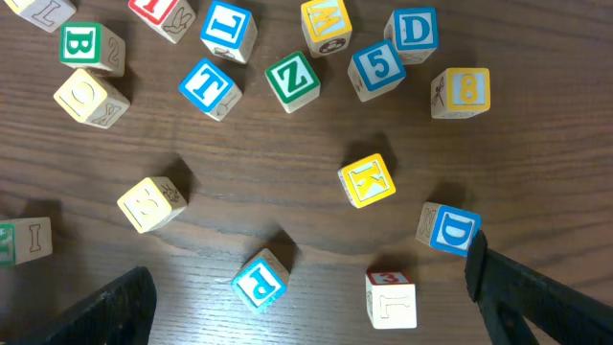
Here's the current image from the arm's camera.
Q1. Cutting a strip off one side of this photo to lose the yellow block @ (365,176) but keep the cube @ (151,202), which side should I cut, left or right?
A1. Right.

Q2. Loading items starting from the right side of the image, is the cube @ (151,202) loaded before or after the yellow block @ (365,176)?
A2. After.

